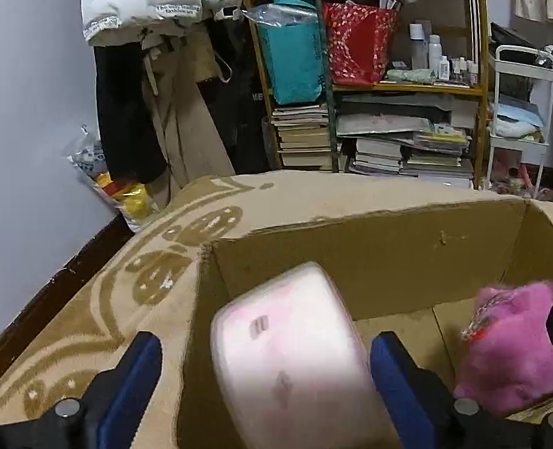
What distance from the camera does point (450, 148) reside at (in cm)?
98.1

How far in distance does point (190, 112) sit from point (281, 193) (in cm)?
67.1

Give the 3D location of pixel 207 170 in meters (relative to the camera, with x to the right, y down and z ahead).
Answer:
(-0.228, -0.180, 1.134)

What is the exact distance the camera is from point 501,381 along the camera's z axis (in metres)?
0.128

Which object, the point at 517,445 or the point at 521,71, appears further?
the point at 521,71

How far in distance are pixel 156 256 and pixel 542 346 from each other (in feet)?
1.376

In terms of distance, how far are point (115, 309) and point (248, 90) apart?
3.079 feet

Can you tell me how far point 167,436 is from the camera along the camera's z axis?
0.221m

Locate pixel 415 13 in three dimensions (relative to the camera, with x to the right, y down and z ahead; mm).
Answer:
(478, -731, 967)

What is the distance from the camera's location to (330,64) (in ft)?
3.043

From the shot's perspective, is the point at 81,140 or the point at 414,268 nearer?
the point at 414,268

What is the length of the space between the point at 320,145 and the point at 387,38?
0.395 meters

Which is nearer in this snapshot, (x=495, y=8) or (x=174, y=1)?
(x=174, y=1)

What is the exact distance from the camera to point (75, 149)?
98.2cm

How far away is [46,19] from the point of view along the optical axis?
32.18 inches

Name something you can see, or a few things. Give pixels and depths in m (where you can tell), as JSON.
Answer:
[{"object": "white cart", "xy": [520, 115], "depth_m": 0.820}, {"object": "open cardboard box", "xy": [384, 233], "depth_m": 0.226}, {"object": "cluttered shelf", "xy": [384, 64], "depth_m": 0.924}, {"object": "pale pink cushion", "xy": [300, 368]}]

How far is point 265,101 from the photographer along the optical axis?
3.484ft

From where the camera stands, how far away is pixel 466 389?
14.7 centimetres
